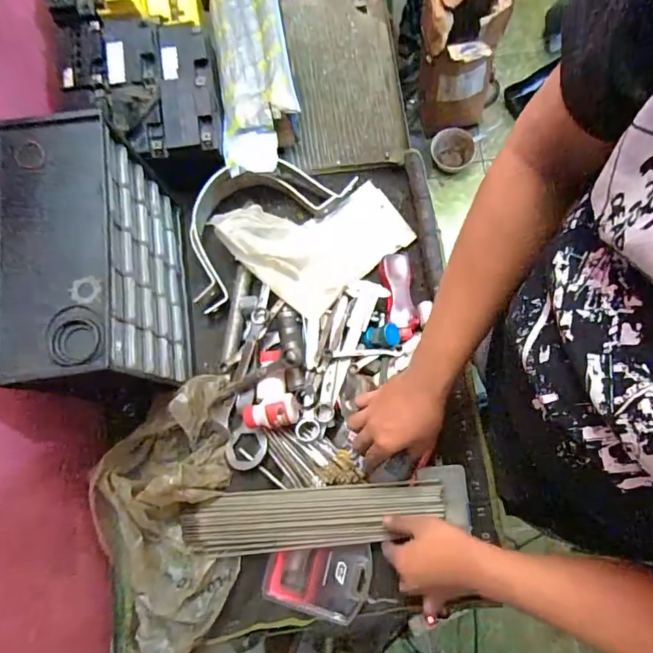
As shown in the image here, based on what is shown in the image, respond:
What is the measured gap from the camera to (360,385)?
0.59 metres

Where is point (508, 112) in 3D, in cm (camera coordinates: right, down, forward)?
(63.0, -72.9, 157.9)

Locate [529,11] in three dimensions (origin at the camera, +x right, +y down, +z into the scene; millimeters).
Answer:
(765, -1171, 1737)

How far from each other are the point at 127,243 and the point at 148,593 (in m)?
0.43

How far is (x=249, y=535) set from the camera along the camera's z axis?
603 mm

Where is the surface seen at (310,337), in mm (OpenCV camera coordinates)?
(-20, 17, 653)

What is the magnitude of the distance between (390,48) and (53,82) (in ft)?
1.65

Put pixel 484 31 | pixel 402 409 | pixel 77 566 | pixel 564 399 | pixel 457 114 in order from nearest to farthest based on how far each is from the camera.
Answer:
1. pixel 564 399
2. pixel 402 409
3. pixel 77 566
4. pixel 484 31
5. pixel 457 114

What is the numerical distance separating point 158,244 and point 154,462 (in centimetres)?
29.7

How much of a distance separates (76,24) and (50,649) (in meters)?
0.81

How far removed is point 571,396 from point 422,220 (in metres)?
0.43

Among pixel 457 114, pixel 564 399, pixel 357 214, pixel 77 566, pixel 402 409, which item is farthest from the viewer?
pixel 457 114

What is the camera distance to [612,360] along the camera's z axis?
11.03 inches

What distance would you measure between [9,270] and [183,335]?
0.671 ft

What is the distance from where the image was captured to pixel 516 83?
5.048 ft

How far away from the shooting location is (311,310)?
0.67 metres

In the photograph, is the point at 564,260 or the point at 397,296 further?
the point at 397,296

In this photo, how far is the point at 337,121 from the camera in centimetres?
77.0

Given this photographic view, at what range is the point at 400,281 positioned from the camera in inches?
25.75

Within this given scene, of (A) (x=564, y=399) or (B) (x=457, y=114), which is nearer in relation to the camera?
(A) (x=564, y=399)

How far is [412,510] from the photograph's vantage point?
563 mm

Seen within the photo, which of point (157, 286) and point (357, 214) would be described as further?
point (357, 214)

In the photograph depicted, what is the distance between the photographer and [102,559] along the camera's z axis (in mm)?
613
